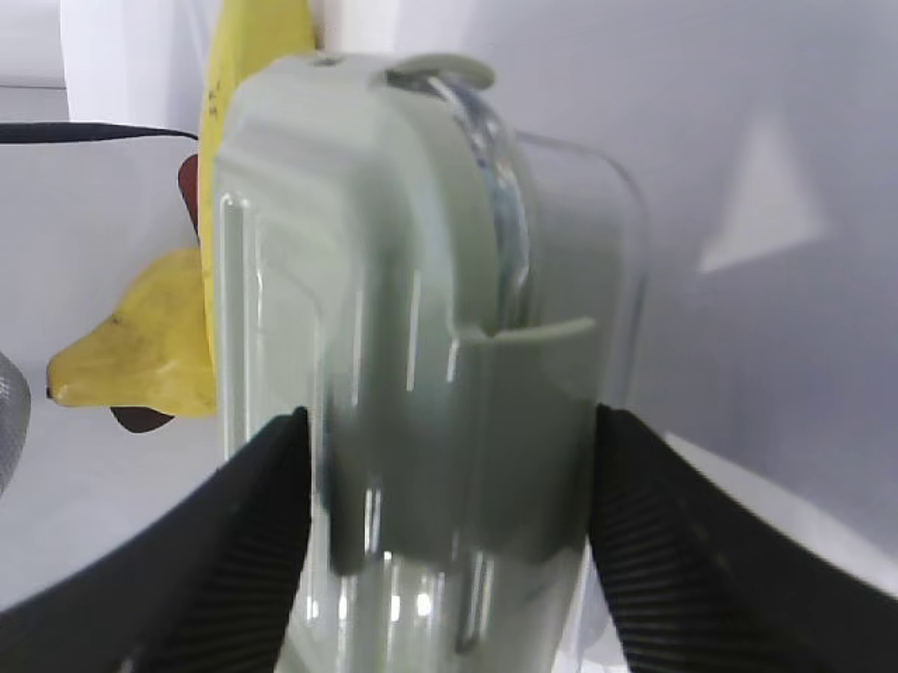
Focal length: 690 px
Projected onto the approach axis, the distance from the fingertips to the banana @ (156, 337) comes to 5.7 in.
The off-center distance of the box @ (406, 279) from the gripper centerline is 0.2 in to the left.
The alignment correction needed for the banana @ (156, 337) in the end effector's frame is 4.3 in to the left and 1.9 in down.
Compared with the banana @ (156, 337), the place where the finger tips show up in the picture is lower.
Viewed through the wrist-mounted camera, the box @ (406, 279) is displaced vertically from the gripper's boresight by 1.5 in up.
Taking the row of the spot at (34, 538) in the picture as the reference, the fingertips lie above it.
